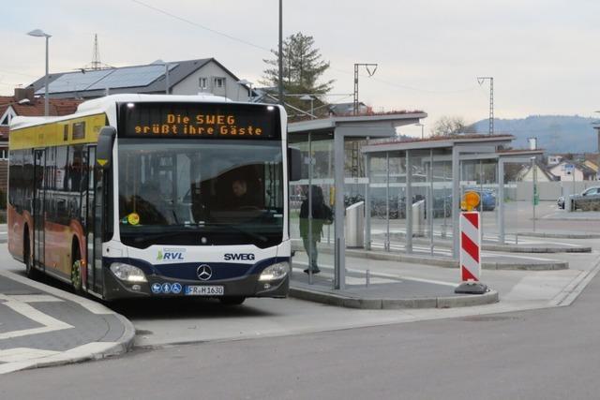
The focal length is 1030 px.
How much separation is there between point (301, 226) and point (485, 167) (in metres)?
13.0

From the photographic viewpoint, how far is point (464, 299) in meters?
15.6

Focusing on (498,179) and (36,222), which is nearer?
(36,222)

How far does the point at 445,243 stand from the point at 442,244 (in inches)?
4.9

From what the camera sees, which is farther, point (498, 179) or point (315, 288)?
point (498, 179)

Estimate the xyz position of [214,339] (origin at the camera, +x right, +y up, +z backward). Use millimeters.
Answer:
(-990, -1613, -11930)

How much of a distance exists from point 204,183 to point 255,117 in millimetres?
1195

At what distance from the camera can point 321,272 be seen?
17.7 metres

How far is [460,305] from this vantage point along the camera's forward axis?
15.5m

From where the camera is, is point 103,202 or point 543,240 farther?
point 543,240

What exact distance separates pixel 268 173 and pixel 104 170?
2130 millimetres

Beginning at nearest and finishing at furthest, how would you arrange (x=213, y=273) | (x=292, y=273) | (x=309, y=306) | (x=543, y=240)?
1. (x=213, y=273)
2. (x=309, y=306)
3. (x=292, y=273)
4. (x=543, y=240)

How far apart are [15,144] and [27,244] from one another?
221 cm

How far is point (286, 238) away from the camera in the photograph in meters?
13.7

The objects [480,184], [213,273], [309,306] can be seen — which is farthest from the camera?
[480,184]

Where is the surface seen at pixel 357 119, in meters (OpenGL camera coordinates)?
(0.92, 1.28, -16.47)

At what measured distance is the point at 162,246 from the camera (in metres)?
13.1

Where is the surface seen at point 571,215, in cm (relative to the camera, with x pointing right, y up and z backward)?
(1467, -86, -5584)

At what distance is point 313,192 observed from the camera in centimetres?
1778

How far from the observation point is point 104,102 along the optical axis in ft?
45.3

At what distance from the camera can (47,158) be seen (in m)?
17.0

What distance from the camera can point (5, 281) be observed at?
17.7 m

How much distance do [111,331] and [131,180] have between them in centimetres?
244
